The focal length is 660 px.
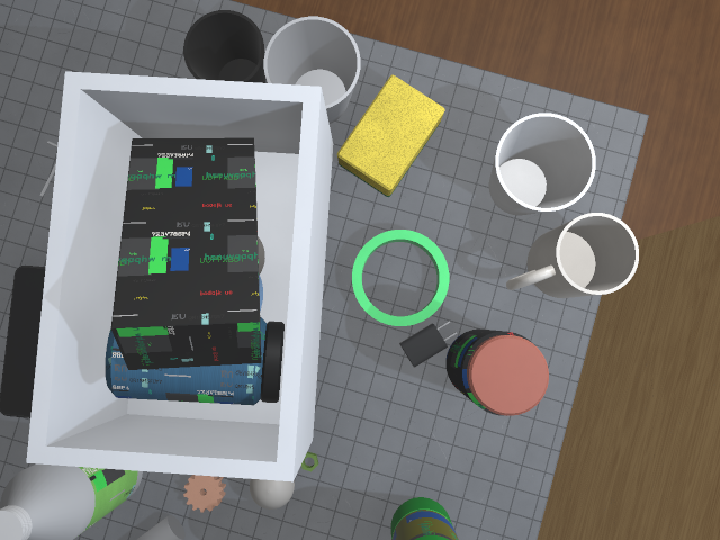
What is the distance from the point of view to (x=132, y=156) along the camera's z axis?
53.1cm

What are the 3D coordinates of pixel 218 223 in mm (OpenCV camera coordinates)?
(-107, -35, 503)

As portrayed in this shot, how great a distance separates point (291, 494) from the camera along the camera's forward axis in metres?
0.632

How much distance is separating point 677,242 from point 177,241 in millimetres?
903

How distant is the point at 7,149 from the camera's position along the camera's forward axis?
68.7cm

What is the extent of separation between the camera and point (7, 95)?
69.1 cm

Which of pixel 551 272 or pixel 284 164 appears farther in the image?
pixel 284 164

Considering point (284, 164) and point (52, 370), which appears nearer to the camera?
point (52, 370)

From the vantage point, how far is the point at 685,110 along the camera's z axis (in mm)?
1549

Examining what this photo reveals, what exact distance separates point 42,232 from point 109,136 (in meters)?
0.168

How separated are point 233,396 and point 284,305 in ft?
0.519

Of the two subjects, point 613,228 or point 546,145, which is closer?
point 613,228

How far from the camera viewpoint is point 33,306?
26.23 inches

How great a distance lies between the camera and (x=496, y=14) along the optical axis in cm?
157.3

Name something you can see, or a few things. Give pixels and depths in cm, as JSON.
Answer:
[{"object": "cup", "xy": [225, 48], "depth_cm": 66.4}, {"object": "ball", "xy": [271, 493], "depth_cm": 61.6}, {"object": "sponge", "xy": [390, 135], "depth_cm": 64.1}]

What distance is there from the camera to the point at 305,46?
640 millimetres

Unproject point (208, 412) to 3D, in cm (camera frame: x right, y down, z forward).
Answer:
(-15.1, 14.2, 66.1)

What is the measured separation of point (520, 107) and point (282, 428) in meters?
0.407
